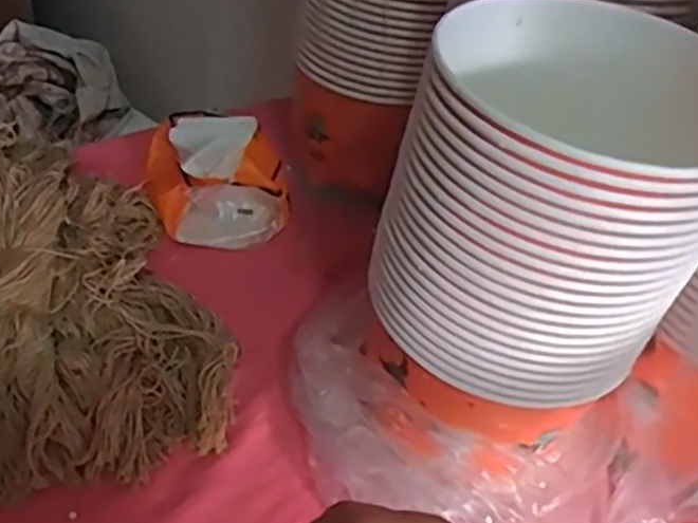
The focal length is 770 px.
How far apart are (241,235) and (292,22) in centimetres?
53.0

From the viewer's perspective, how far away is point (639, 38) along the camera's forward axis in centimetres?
47.8

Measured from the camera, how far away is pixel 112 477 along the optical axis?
507mm

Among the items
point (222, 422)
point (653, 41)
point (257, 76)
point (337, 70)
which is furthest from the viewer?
point (257, 76)

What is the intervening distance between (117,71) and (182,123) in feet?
2.184

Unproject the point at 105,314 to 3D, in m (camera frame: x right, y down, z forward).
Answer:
(-0.183, 0.040, 0.561)

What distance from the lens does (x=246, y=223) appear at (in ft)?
2.280

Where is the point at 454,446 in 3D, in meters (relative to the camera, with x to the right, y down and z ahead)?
(0.062, 0.113, 0.499)

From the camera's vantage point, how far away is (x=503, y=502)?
49.6 cm

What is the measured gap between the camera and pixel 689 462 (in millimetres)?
492

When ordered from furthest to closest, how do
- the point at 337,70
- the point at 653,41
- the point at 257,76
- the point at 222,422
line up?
the point at 257,76 > the point at 337,70 > the point at 222,422 > the point at 653,41

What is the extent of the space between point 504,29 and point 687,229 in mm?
146

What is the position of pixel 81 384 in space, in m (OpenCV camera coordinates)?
(-0.185, 0.086, 0.517)

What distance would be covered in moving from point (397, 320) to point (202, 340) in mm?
185

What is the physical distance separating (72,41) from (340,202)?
74.8cm

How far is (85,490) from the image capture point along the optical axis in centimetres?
49.8

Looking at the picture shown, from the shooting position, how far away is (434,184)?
397 mm

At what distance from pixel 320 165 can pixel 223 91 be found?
23.08 inches

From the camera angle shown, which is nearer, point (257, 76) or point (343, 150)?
point (343, 150)

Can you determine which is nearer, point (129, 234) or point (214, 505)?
point (214, 505)

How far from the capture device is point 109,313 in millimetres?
560

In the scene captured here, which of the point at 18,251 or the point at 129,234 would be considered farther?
the point at 129,234

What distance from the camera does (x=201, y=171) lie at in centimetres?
68.3
